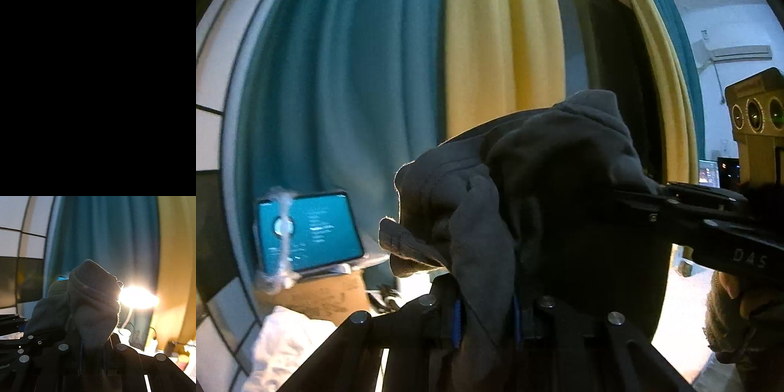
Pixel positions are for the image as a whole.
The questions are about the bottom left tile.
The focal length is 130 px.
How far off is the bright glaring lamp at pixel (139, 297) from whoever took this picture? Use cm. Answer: The bright glaring lamp at pixel (139, 297) sits about 44.5 cm away.
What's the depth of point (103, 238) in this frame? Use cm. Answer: I'd estimate 58.5 cm.
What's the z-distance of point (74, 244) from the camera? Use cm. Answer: Somewhere near 67.4 cm.
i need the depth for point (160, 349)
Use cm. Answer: Looks like 52.7 cm.
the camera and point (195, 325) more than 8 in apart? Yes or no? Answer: yes
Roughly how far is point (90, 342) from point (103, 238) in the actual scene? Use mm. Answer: It comes to 586 mm.
